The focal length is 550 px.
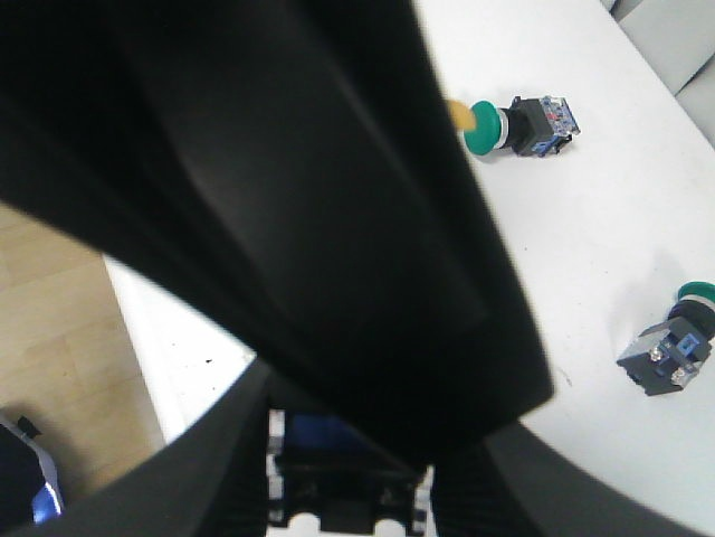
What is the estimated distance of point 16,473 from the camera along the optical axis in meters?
0.778

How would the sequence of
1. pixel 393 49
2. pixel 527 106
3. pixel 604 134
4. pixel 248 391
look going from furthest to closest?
pixel 604 134
pixel 527 106
pixel 248 391
pixel 393 49

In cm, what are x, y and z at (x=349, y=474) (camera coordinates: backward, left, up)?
(-9.3, 0.1, -3.7)

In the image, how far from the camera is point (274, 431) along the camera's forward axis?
91 millimetres

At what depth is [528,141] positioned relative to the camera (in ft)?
1.325

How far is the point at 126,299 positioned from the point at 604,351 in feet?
0.982

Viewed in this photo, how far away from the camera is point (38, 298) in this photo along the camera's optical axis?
95.4 centimetres

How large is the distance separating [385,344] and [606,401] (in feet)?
1.086

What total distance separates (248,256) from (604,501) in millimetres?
50

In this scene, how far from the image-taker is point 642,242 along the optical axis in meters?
0.406

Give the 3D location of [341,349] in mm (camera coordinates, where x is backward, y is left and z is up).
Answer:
(-66, 2, -11)

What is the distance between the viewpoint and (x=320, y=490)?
94 millimetres

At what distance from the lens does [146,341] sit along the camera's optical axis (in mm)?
302

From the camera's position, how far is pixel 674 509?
32.7cm

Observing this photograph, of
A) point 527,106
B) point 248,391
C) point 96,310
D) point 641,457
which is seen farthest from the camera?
point 96,310

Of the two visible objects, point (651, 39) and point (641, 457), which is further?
point (651, 39)

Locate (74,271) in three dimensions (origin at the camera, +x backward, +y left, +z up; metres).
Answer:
(-0.983, 0.496, -0.028)

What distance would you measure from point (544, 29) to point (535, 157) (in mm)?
141

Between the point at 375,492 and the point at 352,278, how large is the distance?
5.1cm

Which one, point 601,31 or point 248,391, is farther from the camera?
point 601,31

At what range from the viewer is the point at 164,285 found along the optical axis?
0.197 feet

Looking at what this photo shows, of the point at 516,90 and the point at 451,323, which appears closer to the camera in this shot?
the point at 451,323
